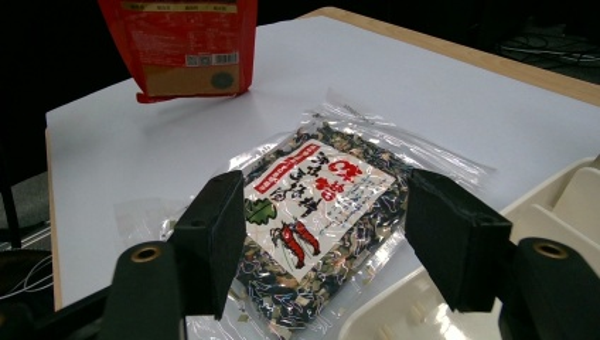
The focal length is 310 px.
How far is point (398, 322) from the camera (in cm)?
18.5
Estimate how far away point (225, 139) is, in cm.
36.5
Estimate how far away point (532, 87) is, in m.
0.34
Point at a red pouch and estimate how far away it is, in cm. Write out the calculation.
Position in the image: (184, 38)
Edges: (119, 51), (254, 51)
Apparent size = 254 - 119 = 135 px
Physical size ≈ 15.2 cm
Depth = focal length · physical size / apparent size = 310 · 15.2 / 135 = 34.9 cm
